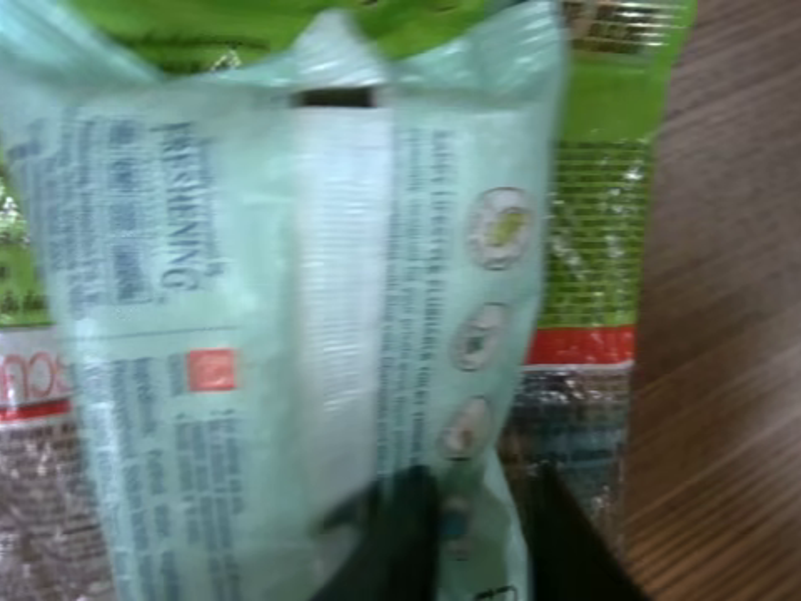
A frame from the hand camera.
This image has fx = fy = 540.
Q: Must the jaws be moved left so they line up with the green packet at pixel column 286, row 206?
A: Yes
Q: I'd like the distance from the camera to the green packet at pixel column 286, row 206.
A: Approx. 0.083 m
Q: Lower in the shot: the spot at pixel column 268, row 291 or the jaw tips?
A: The jaw tips
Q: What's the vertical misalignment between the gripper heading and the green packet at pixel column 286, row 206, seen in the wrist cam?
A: 0.049 m up
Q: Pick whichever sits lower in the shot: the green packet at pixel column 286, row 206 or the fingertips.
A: The fingertips
